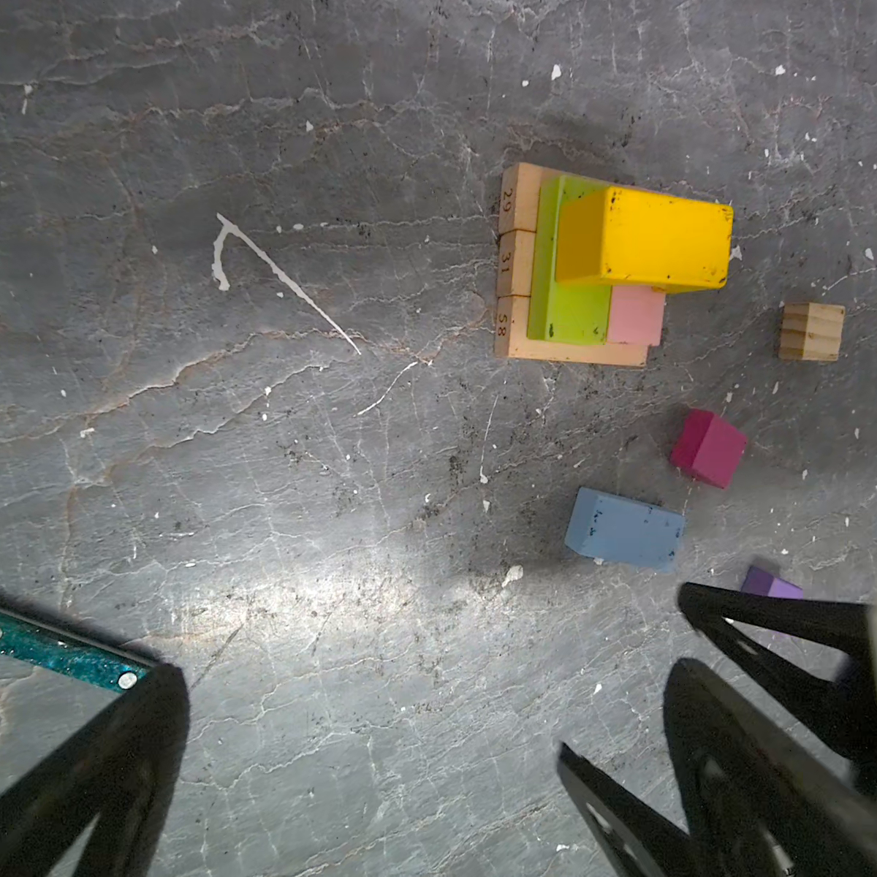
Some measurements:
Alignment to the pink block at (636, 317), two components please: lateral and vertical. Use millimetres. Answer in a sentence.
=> The move is 92 mm to the right and 28 mm up.
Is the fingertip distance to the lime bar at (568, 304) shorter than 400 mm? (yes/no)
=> Yes
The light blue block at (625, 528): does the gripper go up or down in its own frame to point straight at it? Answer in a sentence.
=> To aim directly at the light blue block at (625, 528), the end effector must shift, in its own frame, down.
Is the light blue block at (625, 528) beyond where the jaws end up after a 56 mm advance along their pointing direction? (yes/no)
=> Yes
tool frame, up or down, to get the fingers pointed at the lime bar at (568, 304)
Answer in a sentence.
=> In the gripper frame, pointing straight at the lime bar at (568, 304) requires the gripper to move up.
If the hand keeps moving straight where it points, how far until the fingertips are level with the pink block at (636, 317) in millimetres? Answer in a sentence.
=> That'd be 144 mm.
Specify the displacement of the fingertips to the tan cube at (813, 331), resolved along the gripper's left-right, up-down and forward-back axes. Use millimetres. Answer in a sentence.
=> You'd move 216 mm to the right, 4 mm up and 199 mm forward.
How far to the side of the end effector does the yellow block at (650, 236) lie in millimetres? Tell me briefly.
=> About 80 mm to the right.
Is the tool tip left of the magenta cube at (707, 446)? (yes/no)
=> Yes
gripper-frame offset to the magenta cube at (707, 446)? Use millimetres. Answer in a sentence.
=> The TCP reaches the magenta cube at (707, 446) after a tool-frame translation of 148 mm to the right, 41 mm down and 159 mm forward.
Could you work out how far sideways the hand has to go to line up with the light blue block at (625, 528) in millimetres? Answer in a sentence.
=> My estimate is 101 mm to the right.
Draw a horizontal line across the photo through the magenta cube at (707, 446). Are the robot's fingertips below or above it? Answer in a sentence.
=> In the photo, the robot's fingertips are below the magenta cube at (707, 446).
